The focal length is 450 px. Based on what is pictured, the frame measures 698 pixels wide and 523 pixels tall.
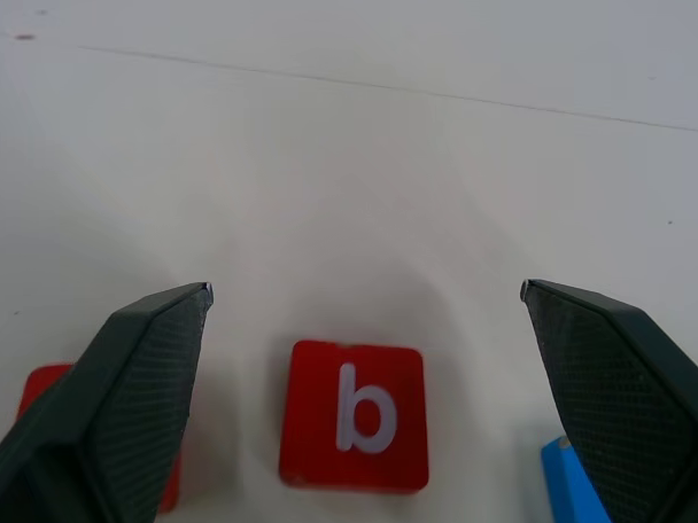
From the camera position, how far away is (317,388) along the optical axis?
4.04 inches

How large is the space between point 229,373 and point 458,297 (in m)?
0.07

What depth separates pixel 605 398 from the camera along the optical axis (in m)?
0.07

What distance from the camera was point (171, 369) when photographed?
0.08 meters

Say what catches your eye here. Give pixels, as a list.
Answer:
- blue block (579,494)

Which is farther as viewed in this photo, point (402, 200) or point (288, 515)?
point (402, 200)

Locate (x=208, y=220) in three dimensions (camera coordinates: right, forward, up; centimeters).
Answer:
(-4.3, 13.8, 1.2)

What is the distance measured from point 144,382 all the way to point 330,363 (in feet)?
0.15

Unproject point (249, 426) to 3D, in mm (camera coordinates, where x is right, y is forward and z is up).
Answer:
(-24, 107, -39)

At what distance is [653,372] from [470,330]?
63 millimetres

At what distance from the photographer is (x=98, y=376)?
6.1 centimetres

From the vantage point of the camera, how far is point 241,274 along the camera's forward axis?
12.8cm

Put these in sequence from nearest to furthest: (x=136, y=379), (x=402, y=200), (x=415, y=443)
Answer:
(x=136, y=379)
(x=415, y=443)
(x=402, y=200)

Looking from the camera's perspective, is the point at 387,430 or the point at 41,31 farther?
the point at 41,31

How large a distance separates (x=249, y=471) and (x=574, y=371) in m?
0.07

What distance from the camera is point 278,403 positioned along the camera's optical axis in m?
0.11

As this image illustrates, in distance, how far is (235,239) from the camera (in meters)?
0.13

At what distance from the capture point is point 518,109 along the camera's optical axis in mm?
186
